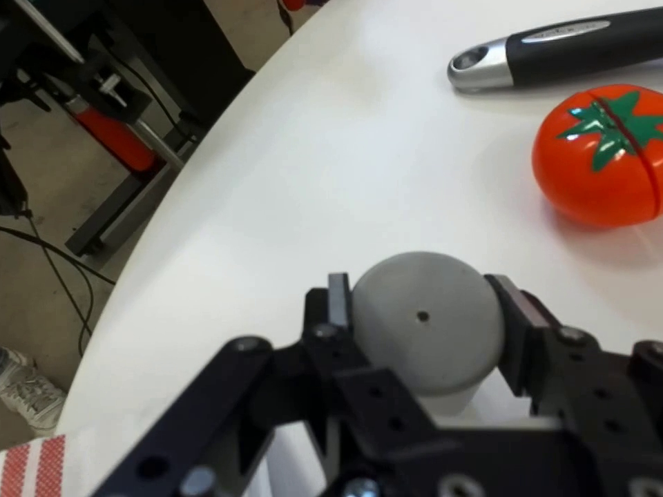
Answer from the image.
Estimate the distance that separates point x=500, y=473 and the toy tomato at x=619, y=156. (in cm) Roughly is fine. About 14 centimeters apart.
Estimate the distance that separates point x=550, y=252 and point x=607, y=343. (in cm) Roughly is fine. About 4 centimeters apart.
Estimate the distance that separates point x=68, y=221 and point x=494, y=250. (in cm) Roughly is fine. About 156 centimeters apart.
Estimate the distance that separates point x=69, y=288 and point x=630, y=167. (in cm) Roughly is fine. About 146 centimeters apart.
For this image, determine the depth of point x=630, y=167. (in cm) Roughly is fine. About 18 centimeters from the camera.
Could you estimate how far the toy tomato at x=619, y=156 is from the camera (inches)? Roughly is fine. I'd say 7 inches.
